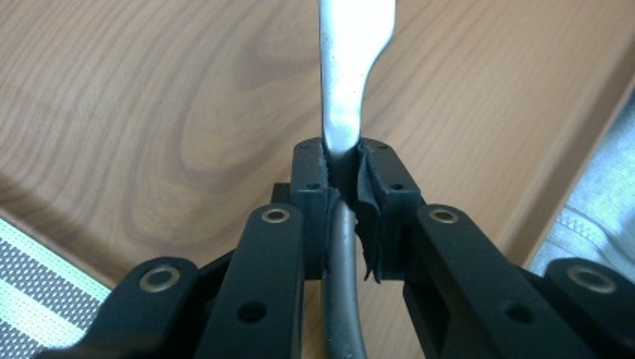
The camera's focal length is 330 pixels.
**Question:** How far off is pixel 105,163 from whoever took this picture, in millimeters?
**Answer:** about 122 mm

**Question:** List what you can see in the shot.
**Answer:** A black two-finger gripper, a silver metal utensil, a wood-grain surface, a striped fabric and some blue denim-like cloth.

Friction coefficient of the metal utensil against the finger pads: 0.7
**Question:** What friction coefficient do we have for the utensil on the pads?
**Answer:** 0.7

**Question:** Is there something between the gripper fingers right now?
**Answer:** Yes, a metal utensil is held between them.

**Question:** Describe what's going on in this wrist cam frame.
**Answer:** A black two-finger gripper is holding a silver metal utensil upright in the frame, over a brown wood-grain surface. The dark lining on the right finger looks torn. Striped fabric shows at the lower left and blue denim-like cloth at the right.

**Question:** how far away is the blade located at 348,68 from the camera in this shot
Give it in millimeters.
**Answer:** about 91 mm

